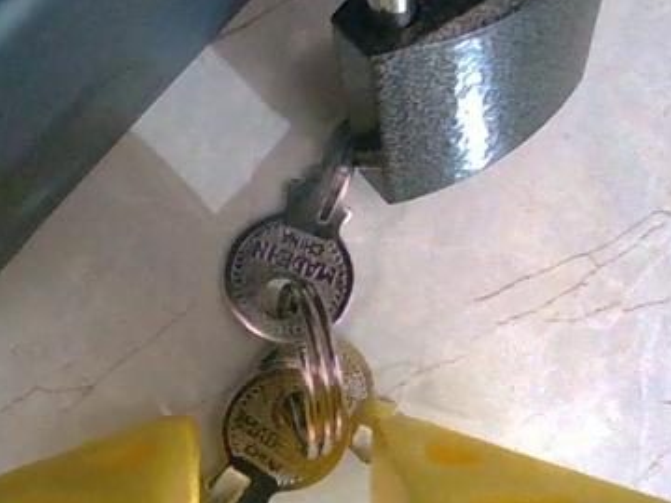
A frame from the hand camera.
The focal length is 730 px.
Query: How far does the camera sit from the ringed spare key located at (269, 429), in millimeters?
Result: around 96 millimeters
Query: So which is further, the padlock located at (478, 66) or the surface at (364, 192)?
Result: the surface at (364, 192)
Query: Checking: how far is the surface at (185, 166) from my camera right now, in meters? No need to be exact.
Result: around 0.09 meters
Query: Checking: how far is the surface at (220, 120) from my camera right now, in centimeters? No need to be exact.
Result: around 9 centimeters
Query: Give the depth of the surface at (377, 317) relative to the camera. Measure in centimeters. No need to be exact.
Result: around 10 centimeters
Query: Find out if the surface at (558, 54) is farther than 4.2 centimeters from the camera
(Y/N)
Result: Y
